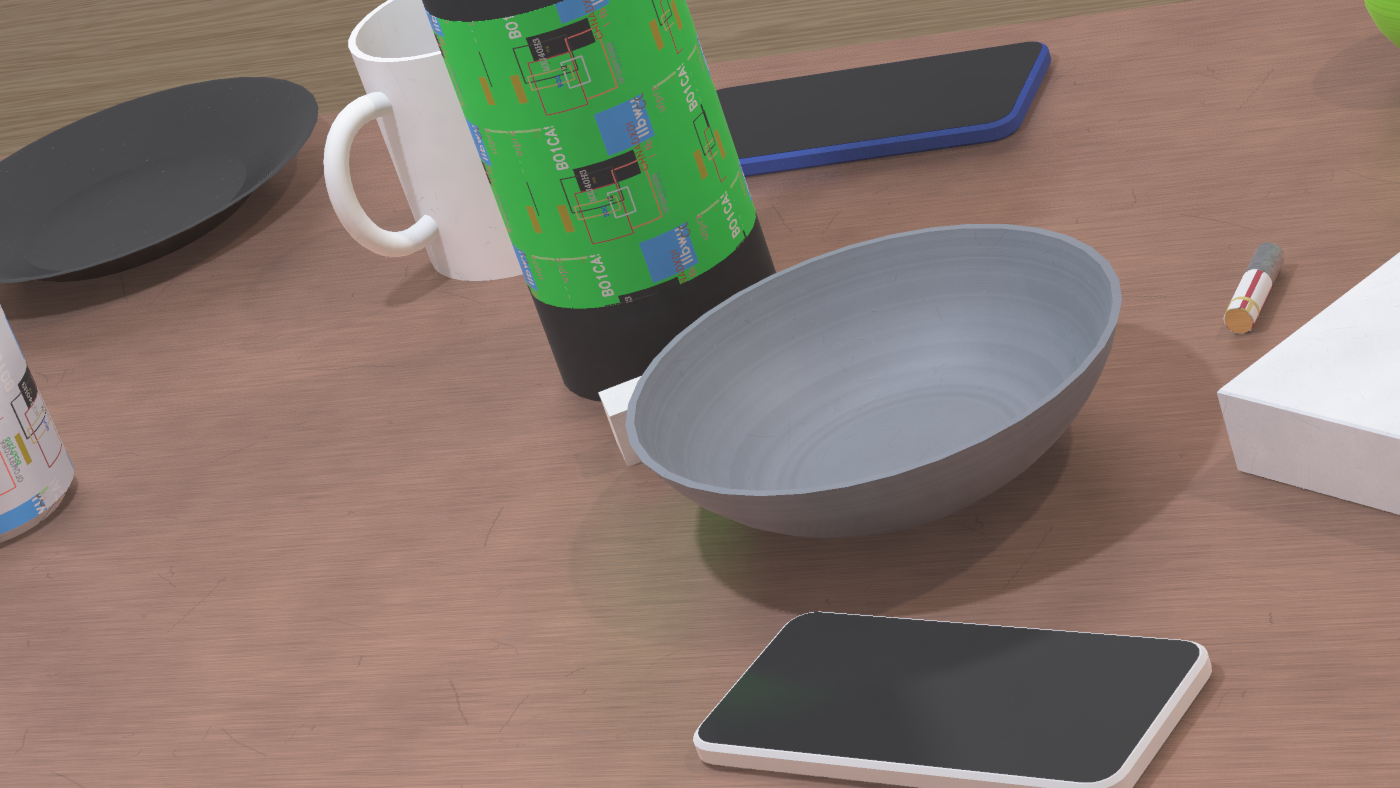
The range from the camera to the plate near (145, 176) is 1605 mm.
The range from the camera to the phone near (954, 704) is 1020 mm.
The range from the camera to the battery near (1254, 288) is 1180 mm.
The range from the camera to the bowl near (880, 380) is 1208 mm.
